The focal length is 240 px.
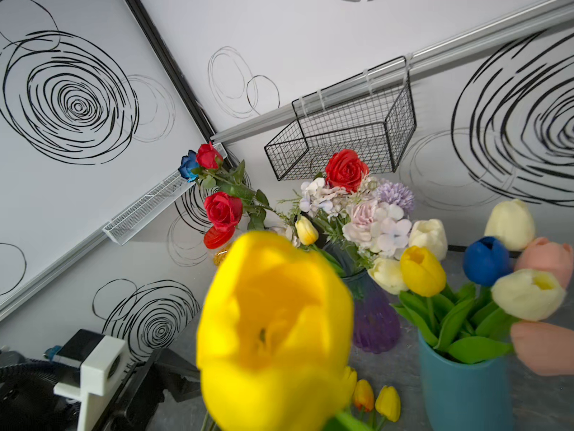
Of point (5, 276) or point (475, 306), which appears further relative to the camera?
point (5, 276)

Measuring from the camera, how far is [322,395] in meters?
0.083

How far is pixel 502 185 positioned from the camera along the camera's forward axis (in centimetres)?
52.8

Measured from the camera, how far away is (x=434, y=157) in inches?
22.26

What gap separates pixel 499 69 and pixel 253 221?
467mm

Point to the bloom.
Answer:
(274, 328)

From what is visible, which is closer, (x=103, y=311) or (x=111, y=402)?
(x=111, y=402)

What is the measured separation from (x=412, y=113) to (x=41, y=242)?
909 mm

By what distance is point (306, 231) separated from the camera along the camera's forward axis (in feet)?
1.314

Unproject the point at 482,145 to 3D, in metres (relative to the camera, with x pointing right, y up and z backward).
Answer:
(0.375, 0.126, -0.505)

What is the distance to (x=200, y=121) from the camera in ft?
2.845

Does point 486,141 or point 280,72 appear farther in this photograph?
point 280,72

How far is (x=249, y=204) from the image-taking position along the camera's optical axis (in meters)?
0.488

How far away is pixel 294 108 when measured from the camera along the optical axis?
61.3cm

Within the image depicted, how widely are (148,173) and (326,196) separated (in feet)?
2.091

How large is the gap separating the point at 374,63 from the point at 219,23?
41.9 centimetres

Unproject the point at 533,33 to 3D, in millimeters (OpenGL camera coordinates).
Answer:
(356, 246, -386)

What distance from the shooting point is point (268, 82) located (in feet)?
2.154
